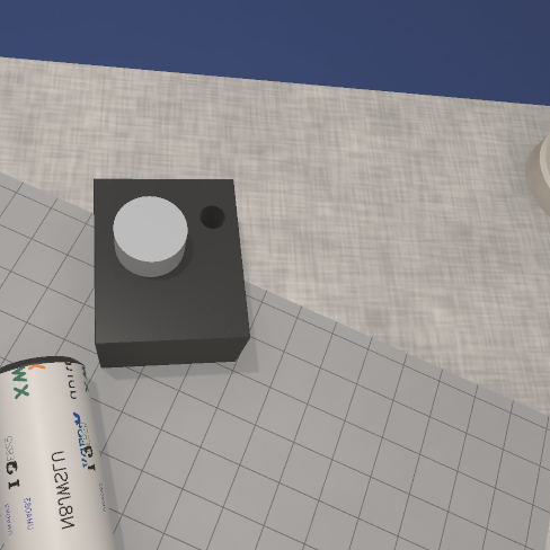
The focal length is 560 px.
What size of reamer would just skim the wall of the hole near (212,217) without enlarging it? 0.6 inches
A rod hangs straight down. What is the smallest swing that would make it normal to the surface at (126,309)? 0 degrees
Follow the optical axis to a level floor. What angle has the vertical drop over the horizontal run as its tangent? 63 degrees
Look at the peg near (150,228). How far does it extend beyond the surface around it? 0.8 inches
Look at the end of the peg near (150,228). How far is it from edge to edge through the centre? 1.6 inches
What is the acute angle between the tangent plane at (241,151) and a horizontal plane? 0 degrees
